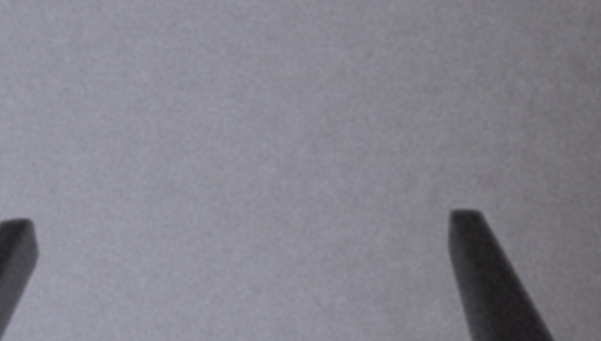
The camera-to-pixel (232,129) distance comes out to 17.0 in.
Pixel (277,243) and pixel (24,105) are 5.4 in apart.
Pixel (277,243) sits 18.2 in from the camera.
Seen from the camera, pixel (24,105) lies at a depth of 16.8 in.
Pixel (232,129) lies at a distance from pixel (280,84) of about 1.3 in.
